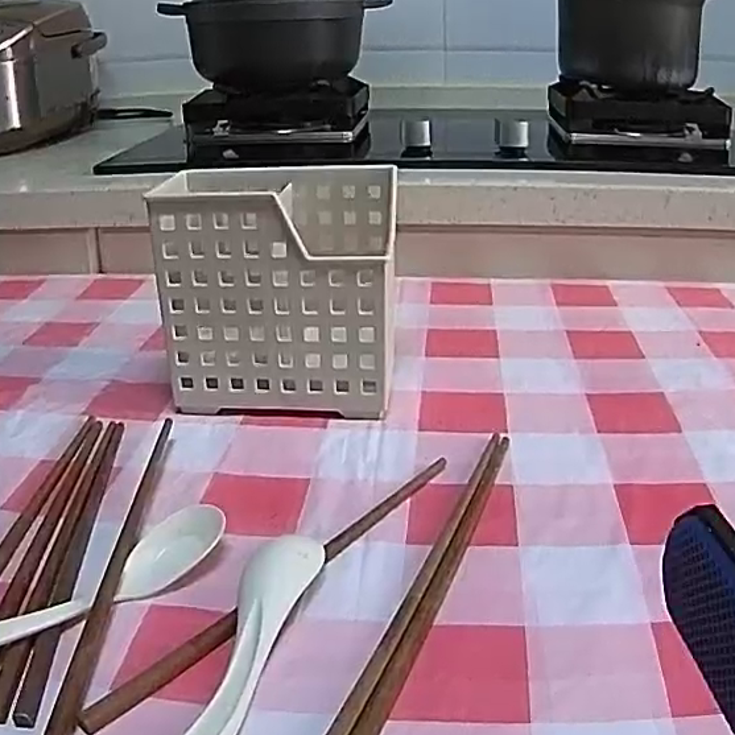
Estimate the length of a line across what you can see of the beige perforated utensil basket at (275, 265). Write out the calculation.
Physical size: about 14.5 cm
Edge pixels: (159, 291), (392, 291)
Size in the image = 392 - 159 = 233 px
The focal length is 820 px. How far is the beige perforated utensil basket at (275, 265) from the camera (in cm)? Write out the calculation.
Depth = focal length * physical size / size in the image = 820 * 14.5 / 233 = 51.0 cm
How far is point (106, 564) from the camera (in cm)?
38.0
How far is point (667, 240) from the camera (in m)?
0.735
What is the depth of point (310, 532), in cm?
40.6
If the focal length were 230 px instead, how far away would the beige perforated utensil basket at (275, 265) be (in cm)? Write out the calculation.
Depth = focal length * physical size / size in the image = 230 * 14.5 / 233 = 14.3 cm
